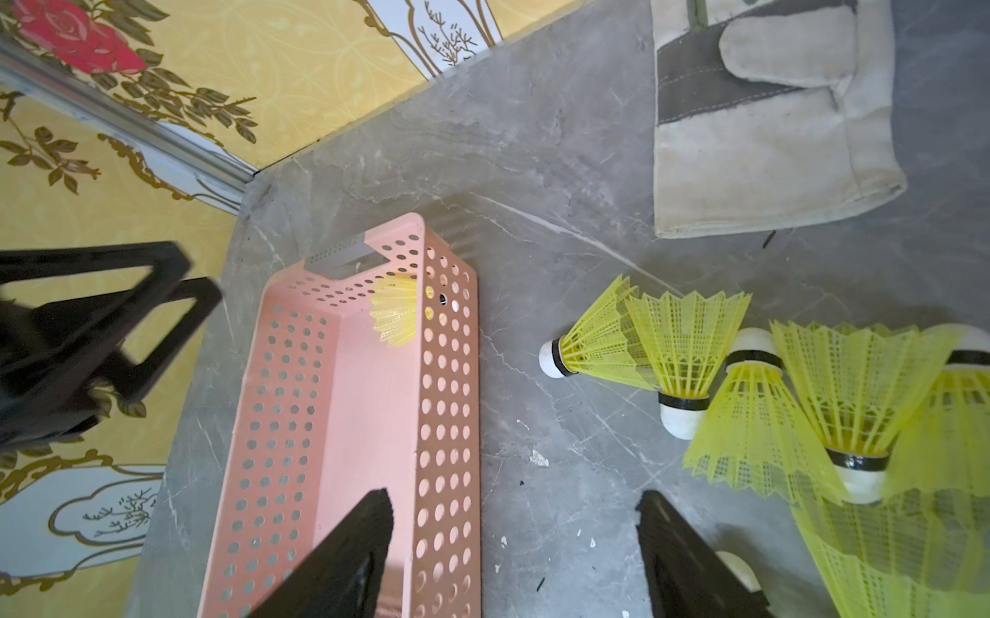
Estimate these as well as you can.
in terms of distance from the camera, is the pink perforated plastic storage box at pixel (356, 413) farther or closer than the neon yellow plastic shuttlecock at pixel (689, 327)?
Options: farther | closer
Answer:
farther
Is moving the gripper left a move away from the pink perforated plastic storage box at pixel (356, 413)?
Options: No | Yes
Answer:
No
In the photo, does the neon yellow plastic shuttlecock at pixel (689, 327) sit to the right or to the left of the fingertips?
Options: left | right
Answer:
right
